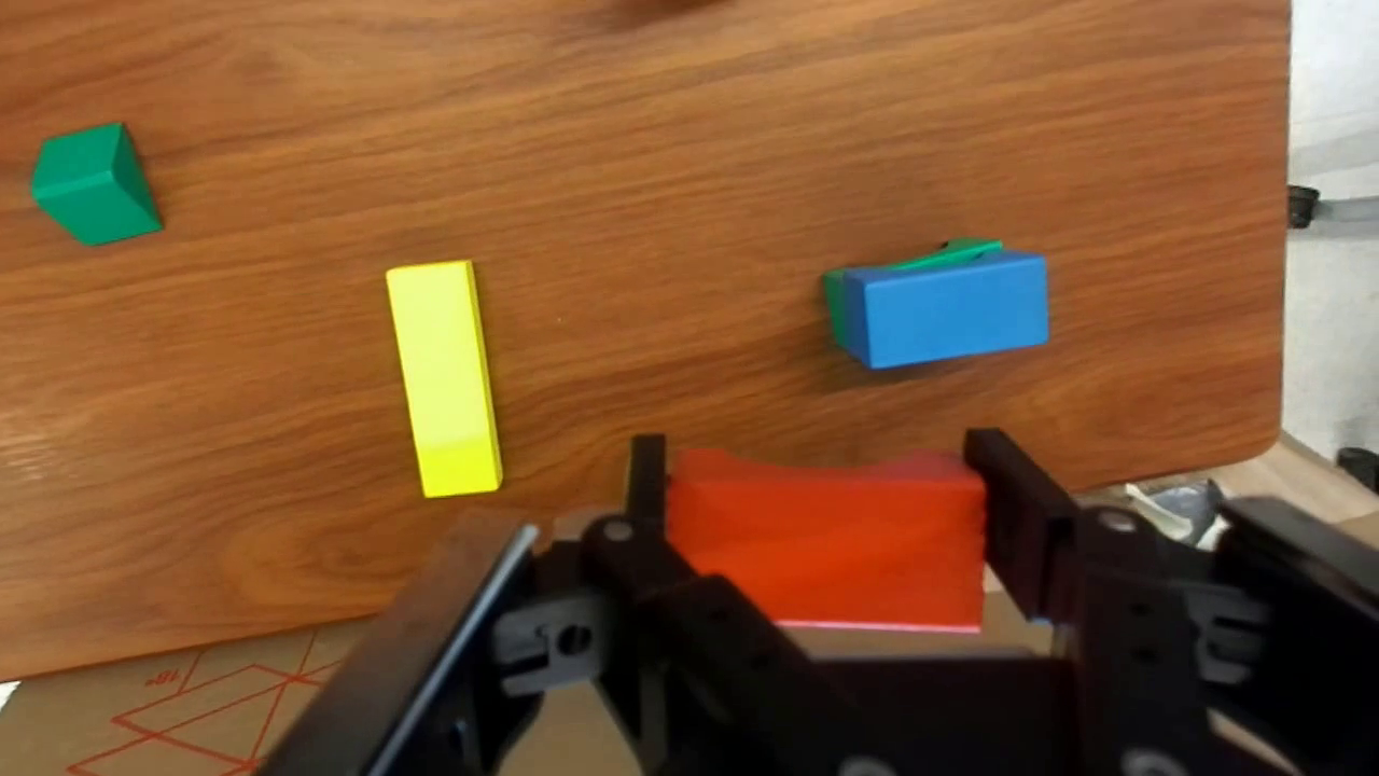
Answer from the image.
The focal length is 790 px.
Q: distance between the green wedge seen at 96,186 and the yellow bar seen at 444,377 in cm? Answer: 13.4 cm.
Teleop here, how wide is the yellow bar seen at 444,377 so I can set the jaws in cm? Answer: 3.2 cm.
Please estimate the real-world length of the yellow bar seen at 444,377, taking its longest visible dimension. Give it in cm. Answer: 9.2 cm.
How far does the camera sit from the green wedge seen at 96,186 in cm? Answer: 27.6 cm.
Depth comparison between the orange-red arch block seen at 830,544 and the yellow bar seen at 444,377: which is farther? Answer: The yellow bar.
